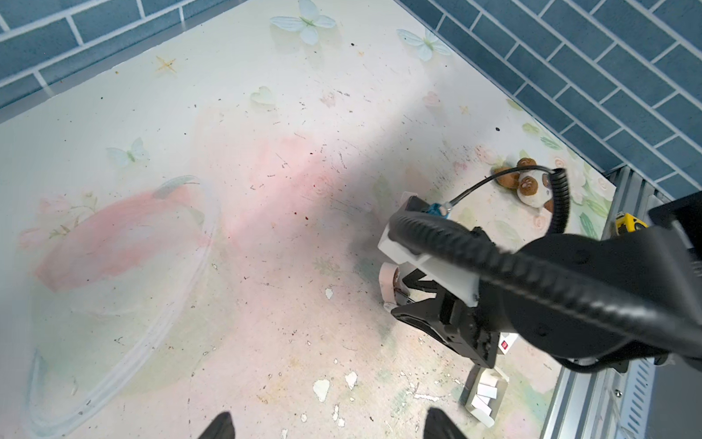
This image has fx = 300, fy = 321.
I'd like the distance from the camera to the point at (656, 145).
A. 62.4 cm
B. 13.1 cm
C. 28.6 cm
A
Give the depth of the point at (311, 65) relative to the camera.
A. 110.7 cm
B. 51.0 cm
B
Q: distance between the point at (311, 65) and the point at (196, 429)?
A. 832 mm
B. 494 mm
B
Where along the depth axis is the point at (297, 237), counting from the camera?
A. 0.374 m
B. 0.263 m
A
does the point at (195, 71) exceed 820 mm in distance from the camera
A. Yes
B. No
B
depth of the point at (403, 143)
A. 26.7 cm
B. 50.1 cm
B
